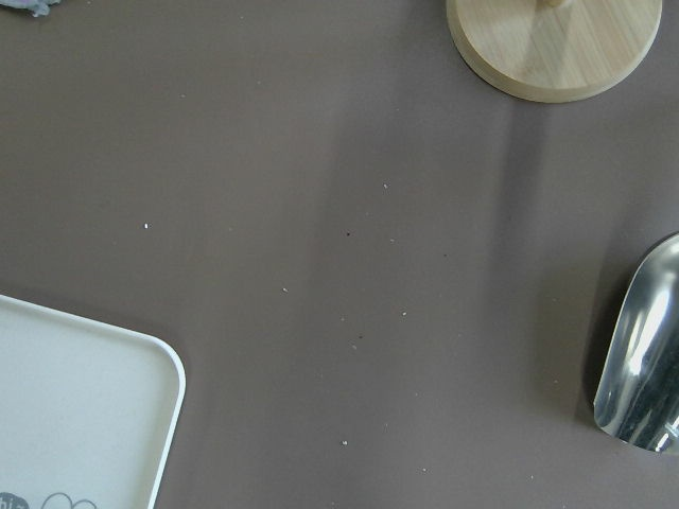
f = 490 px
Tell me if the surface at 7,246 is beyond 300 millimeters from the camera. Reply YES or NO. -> YES.
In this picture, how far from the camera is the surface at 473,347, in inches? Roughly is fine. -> 13
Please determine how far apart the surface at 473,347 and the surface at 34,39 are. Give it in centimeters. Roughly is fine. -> 41
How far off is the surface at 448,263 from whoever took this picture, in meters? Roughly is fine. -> 0.34
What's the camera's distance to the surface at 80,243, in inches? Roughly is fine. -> 14
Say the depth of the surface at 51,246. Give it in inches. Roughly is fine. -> 14
